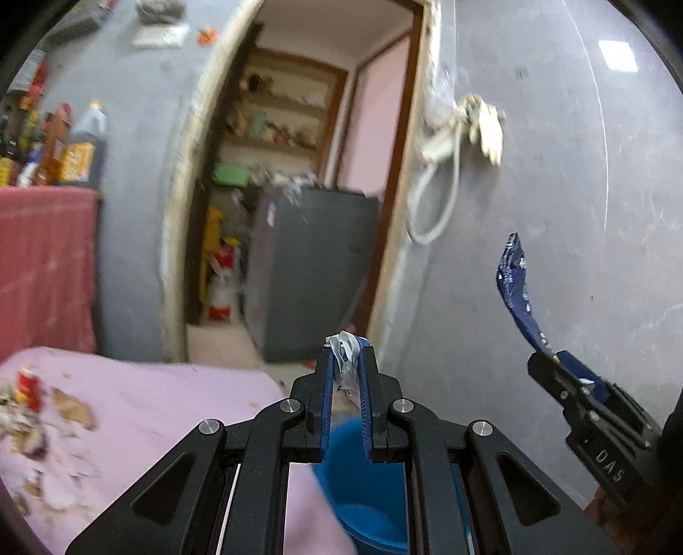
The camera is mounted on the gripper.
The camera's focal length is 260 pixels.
> Tell me how far into the scene the crumpled white wrapper at (x=345, y=363) sits, measured from the camera. [m] No need to be exact. Tell me briefly.
Close to 0.11 metres.
> does the pink-covered table at (x=148, y=398) sit closer to the lens than the blue bucket at (x=363, y=490) does
yes
> Is the surface at (x=350, y=219) out past 0.91 metres from the camera?
yes
> How far is the blue bag at (x=516, y=285) located from the crumpled white wrapper at (x=345, y=363) in m? No need to be exact. Tell me briefly.
About 0.14 metres apart.
